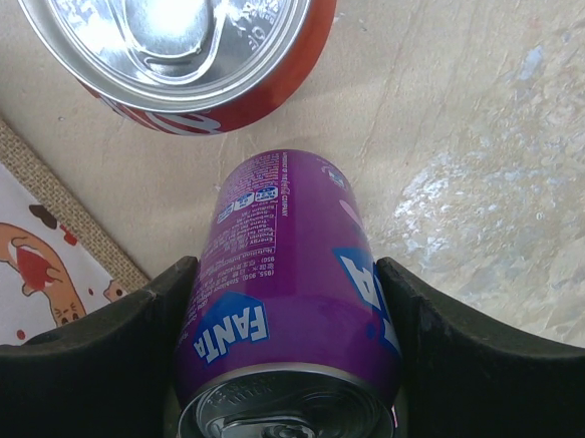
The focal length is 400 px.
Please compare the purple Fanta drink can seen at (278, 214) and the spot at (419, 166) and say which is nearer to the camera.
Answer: the purple Fanta drink can seen at (278, 214)
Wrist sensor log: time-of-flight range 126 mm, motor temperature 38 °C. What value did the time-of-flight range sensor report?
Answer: The time-of-flight range sensor reported 126 mm.
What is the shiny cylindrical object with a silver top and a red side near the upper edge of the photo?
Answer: It is a drink can.
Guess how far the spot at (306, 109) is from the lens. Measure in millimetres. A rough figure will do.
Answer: 188 millimeters
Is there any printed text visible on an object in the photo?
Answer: Yes, printed text is visible on an object in the photo.
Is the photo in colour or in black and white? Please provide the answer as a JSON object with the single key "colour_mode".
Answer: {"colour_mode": "colour"}
